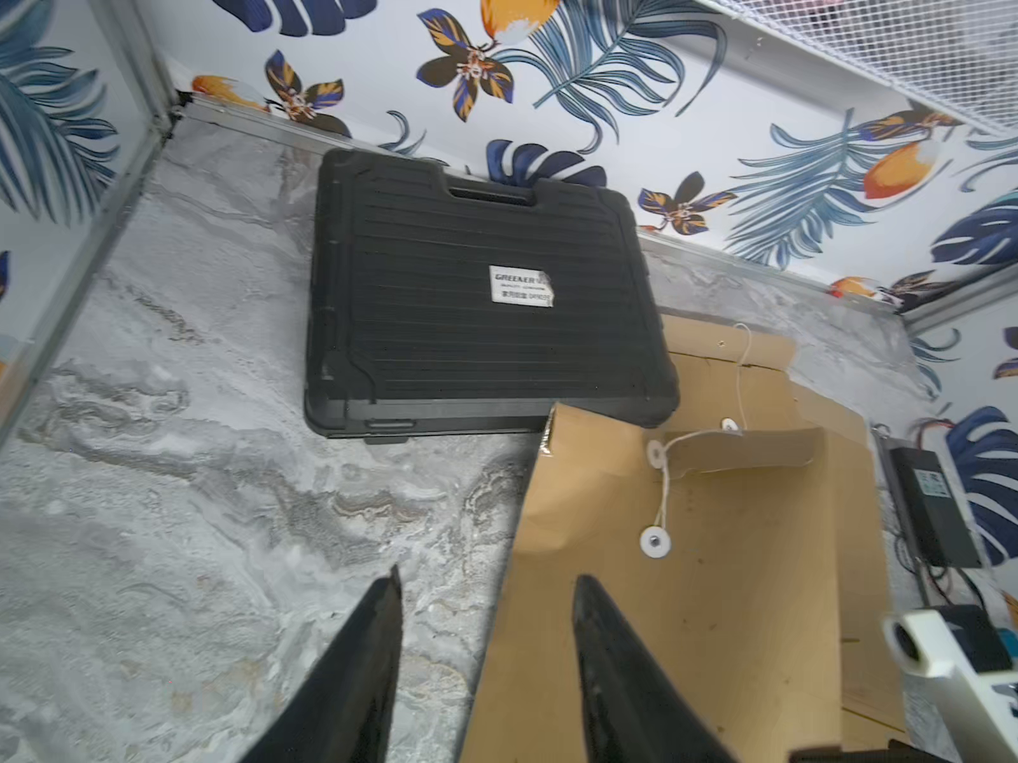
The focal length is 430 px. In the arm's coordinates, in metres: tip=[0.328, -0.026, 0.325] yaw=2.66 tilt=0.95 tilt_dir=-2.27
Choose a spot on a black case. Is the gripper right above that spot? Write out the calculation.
Black case: at (427, 358)
Spot straight below the gripper: (381, 587)
Error right in the picture ≈ 0.015 m
Error up in the picture ≈ 0.167 m
Picture right, in the arm's axes = (cos(yaw), sin(yaw)) = (cos(2.66), sin(2.66)) = (-0.886, 0.463)
Picture up, in the arm's axes = (-sin(yaw), cos(yaw)) = (-0.463, -0.886)
Move = error right * picture right + error up * picture up = 0.015 * (-0.886, 0.463) + 0.167 * (-0.463, -0.886) = (-0.091, -0.141) m
Target = tip + move = (0.328, -0.026) + (-0.091, -0.141) = (0.237, -0.167) m
Distance to move = sqrt((-0.091)^2 + (-0.141)^2) = 0.168 m
Lined up (within 0.02 m)? 0.168 >= 0.02, so no
